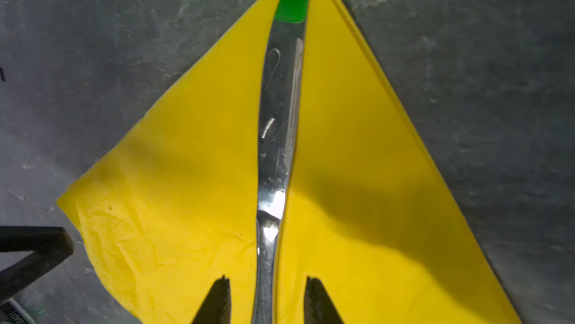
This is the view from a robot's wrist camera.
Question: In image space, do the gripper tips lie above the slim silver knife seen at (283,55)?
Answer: no

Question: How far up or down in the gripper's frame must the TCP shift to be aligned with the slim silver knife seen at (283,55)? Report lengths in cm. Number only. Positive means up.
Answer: 6.0

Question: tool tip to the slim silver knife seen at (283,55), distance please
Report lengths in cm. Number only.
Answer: 7.7

